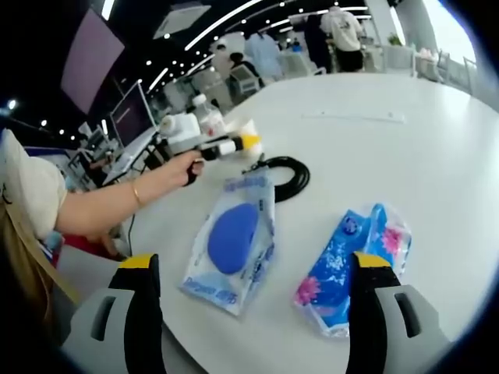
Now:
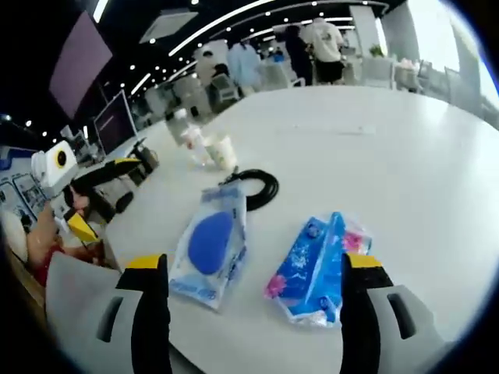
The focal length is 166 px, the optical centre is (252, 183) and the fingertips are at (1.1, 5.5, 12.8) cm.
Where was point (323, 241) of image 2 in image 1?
[366, 239]
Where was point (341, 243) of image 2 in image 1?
[381, 241]
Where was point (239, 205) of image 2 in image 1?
[266, 195]
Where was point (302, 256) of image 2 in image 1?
[339, 256]
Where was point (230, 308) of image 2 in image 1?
[253, 315]
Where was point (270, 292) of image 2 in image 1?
[301, 298]
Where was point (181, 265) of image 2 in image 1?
[199, 262]
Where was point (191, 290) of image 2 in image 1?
[209, 291]
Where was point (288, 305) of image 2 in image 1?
[321, 314]
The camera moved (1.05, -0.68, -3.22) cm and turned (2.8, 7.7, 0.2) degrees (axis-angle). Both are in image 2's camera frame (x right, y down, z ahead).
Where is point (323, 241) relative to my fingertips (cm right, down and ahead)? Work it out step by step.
In image 1: (366, 239)
Lens distortion: too large to triangulate
Estimated depth ≈ 19.6 cm
Right of the camera ≈ 9.3 cm
Down from the camera ≈ 7.7 cm
From the fingertips = (right, down, depth) − fingertips = (9.3, 7.7, 19.6) − (1.1, 5.5, 12.8) = (8.2, 2.2, 6.8) cm
Between the fingers? no
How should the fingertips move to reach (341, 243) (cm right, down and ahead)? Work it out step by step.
In image 1: (381, 241)
Lens distortion: too large to triangulate
Estimated depth ≈ 18.4 cm
Right of the camera ≈ 11.5 cm
Down from the camera ≈ 7.8 cm
From the fingertips = (right, down, depth) − fingertips = (11.5, 7.8, 18.4) − (1.1, 5.5, 12.8) = (10.4, 2.3, 5.6) cm
Between the fingers? no
